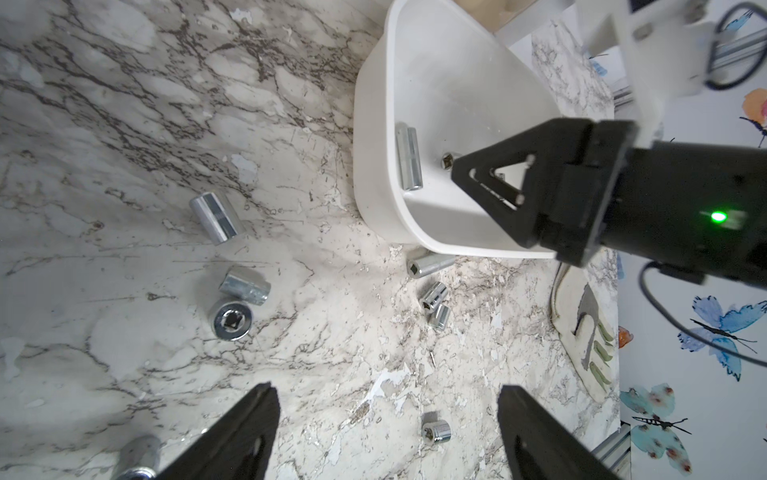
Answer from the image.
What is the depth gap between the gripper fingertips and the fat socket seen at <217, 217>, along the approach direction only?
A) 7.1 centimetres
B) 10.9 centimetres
A) 7.1 centimetres
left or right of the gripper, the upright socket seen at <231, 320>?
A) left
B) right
A) left
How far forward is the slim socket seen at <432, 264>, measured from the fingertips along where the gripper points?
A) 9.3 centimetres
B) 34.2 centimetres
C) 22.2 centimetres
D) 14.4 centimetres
D) 14.4 centimetres
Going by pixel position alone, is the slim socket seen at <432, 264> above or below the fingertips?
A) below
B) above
B) above
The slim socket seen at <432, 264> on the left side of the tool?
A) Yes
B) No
B) No
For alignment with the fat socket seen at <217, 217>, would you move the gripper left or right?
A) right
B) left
B) left
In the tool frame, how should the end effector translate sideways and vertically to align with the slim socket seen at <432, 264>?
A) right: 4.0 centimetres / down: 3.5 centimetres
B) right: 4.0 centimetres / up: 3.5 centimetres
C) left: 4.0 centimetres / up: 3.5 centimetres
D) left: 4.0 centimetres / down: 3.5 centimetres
A) right: 4.0 centimetres / down: 3.5 centimetres
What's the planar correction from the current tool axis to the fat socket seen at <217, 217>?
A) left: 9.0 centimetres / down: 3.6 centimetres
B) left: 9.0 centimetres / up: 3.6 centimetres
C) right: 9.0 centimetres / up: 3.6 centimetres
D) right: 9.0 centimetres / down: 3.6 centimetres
B) left: 9.0 centimetres / up: 3.6 centimetres
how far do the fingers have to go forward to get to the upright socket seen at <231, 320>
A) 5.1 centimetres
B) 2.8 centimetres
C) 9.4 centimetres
A) 5.1 centimetres
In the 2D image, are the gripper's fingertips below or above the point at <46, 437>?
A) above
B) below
A) above
